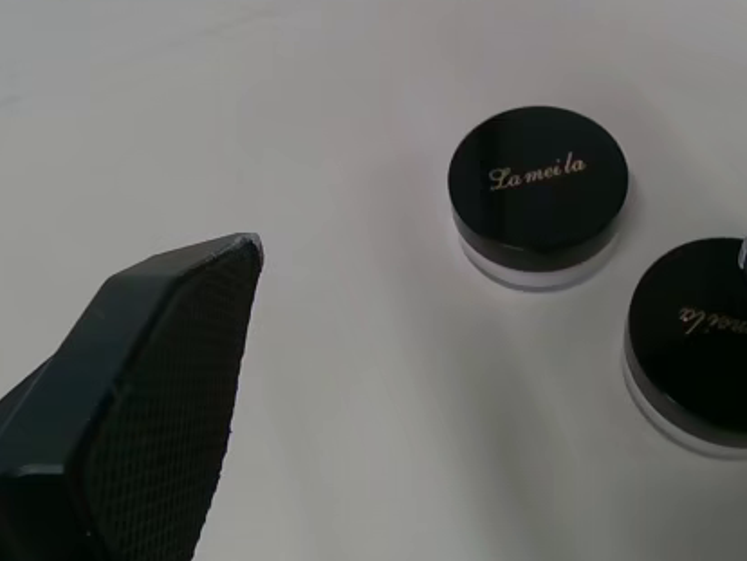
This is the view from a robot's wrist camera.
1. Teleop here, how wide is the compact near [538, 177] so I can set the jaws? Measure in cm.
Approximately 4.9 cm
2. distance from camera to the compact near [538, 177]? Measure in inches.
Approximately 8.2 in
